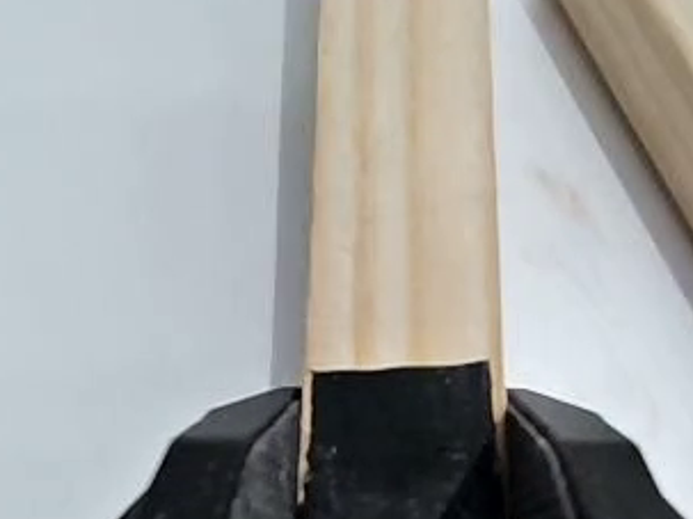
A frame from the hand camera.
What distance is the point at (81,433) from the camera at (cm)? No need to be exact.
It's roughly 11 cm from the lens.
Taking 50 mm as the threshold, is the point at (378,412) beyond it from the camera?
Yes
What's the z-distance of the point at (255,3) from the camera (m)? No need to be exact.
It's roughly 0.16 m from the lens.
